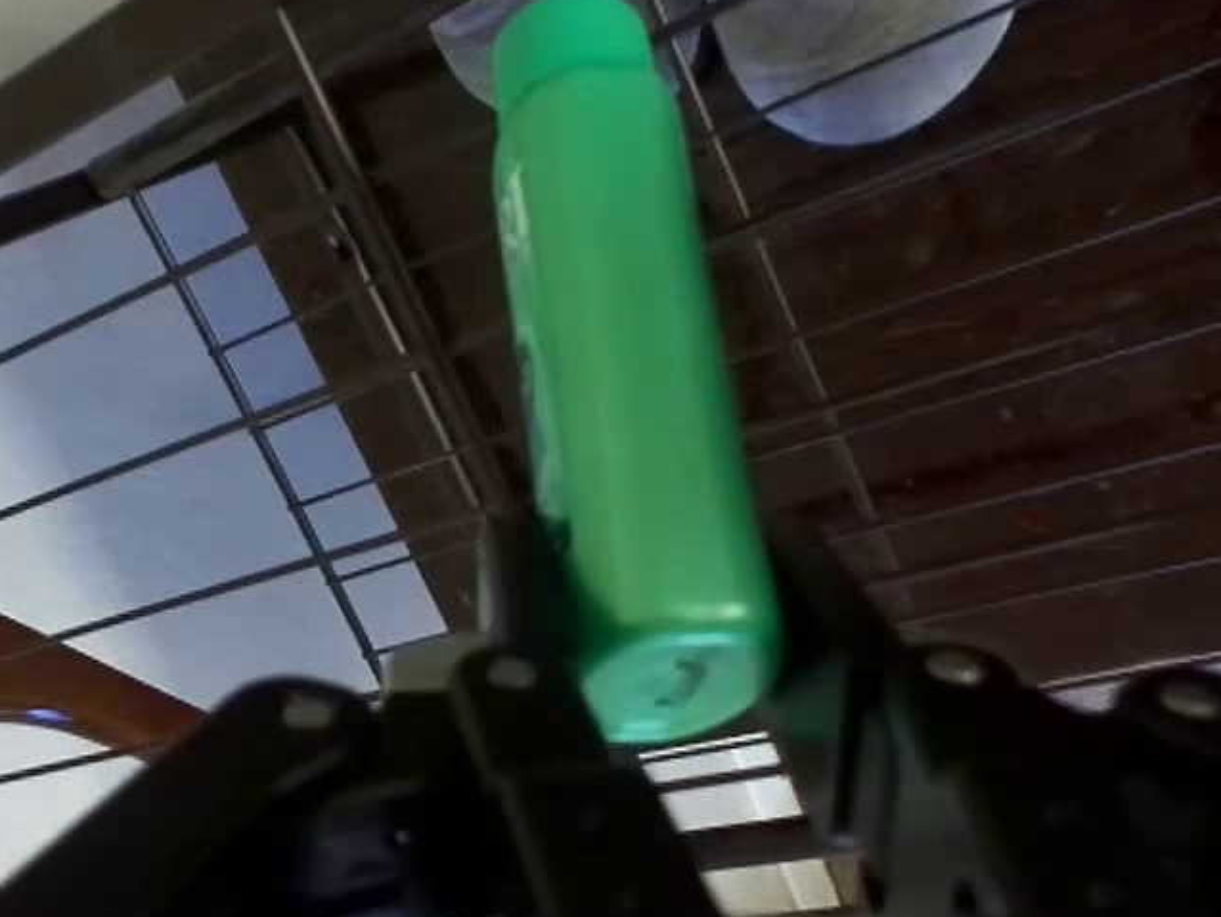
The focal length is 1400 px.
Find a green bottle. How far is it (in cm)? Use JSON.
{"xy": [636, 448], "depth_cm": 16.1}
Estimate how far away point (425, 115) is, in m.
0.57
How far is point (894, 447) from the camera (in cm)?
54.7
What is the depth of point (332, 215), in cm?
58.1
